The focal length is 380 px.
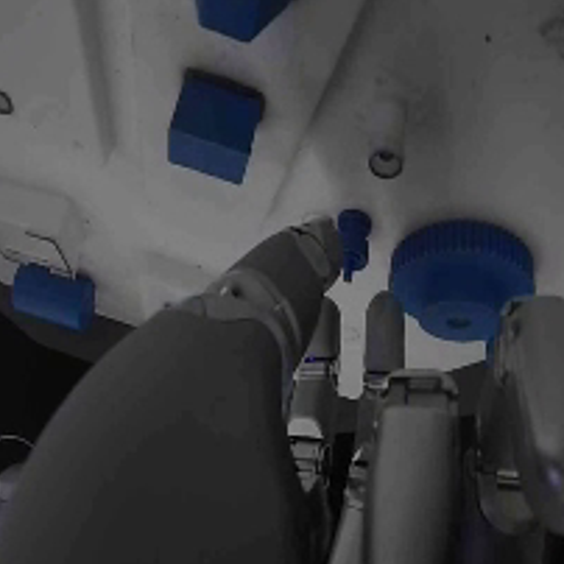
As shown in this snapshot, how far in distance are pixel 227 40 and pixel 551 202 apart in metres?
0.11

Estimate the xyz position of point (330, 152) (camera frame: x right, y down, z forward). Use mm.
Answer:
(16, -35, 127)

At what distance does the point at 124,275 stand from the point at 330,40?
0.692 ft

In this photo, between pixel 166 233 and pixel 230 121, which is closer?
pixel 230 121

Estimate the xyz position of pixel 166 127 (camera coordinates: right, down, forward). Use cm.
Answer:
(-3.6, -4.1, 11.7)

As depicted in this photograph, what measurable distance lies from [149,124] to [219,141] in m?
0.04

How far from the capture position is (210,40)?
3.55 inches

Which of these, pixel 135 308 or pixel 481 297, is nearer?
pixel 481 297

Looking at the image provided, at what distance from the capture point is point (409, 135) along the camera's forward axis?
0.11 metres

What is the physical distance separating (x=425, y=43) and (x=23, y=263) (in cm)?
27.8

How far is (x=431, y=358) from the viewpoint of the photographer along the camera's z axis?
25.8 cm

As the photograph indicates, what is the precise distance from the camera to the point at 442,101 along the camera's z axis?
100 mm

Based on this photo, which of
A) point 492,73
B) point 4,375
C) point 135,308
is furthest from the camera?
point 4,375

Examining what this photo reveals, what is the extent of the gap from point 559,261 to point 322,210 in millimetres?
99

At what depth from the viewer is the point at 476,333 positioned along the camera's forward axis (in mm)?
160

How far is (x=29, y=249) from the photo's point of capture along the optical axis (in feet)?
0.63

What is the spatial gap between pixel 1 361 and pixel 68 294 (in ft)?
4.90

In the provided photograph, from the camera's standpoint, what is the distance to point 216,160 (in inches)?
3.96

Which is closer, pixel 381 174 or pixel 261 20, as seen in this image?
pixel 261 20

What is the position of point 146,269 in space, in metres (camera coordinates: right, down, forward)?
(-0.078, -0.007, 0.214)

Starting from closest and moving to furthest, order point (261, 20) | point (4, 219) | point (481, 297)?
point (261, 20) < point (481, 297) < point (4, 219)

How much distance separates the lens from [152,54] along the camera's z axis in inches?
3.73

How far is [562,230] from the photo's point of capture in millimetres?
122
